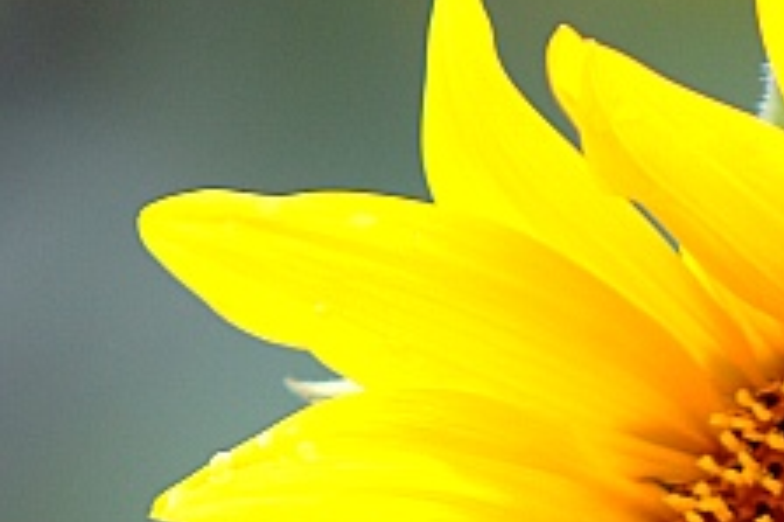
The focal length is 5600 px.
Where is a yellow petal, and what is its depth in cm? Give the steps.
Position in the image: (442, 310)
Opposite edges: (141, 218), (715, 401)
Size in pixels = sqrt((715 - 141)^2 + (401 - 218)^2) = 602 px
True size ≈ 5.0 cm
Distance from the camera = focal length * true size / size in pixels = 5600 * 5.0 / 602 = 46.5 cm
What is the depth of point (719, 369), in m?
0.487
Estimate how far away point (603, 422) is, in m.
0.479
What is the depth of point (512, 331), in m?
0.468
